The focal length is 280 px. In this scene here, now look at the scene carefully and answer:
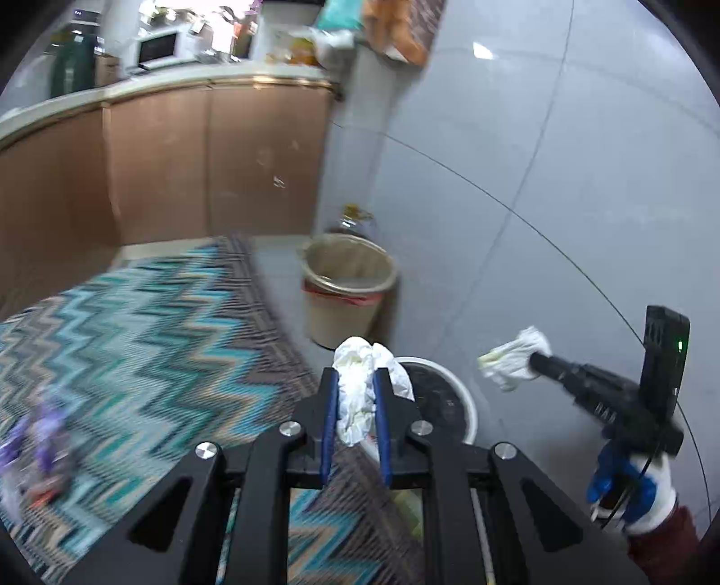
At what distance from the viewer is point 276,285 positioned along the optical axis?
1044 mm

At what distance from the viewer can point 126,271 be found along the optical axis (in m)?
0.285

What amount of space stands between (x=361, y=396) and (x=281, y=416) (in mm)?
140

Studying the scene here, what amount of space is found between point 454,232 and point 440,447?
549 millimetres

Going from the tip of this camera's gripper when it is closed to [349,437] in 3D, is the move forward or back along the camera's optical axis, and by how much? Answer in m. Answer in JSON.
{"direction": "back", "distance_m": 0.026}

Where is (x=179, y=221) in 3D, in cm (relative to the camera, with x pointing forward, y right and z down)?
(94.6, -73.7, -34.1)

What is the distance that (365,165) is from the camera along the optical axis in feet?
2.839

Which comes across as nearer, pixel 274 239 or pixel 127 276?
pixel 127 276

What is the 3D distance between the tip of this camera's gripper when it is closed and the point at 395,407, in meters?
0.042

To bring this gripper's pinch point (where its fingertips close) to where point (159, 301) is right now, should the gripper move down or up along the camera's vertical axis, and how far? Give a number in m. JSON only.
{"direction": "up", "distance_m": 0.037}

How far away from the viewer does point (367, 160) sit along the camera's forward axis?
0.855 m

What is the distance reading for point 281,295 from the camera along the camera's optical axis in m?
1.005

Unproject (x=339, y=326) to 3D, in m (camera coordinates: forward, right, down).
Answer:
(0.788, -0.046, 0.067)

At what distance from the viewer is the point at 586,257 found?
277 millimetres

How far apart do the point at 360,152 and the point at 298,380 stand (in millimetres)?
821

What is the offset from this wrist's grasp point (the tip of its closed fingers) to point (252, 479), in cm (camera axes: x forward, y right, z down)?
(-7.4, -2.6, 1.0)

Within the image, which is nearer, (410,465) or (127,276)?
(410,465)

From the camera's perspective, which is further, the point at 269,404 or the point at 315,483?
the point at 269,404

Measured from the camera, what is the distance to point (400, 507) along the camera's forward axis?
18.2 centimetres

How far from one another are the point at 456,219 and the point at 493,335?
250 mm

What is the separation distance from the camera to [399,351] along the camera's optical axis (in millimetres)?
821

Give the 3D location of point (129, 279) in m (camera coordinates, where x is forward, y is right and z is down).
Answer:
(0.280, -0.307, -0.033)

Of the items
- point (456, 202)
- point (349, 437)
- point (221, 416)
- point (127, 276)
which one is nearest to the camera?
point (349, 437)

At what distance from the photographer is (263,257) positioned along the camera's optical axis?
1144 mm

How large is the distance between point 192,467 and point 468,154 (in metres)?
0.606

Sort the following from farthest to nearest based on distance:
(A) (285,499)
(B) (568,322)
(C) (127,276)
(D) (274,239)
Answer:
(D) (274,239) > (B) (568,322) > (C) (127,276) > (A) (285,499)

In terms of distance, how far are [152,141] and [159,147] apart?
0.041 meters
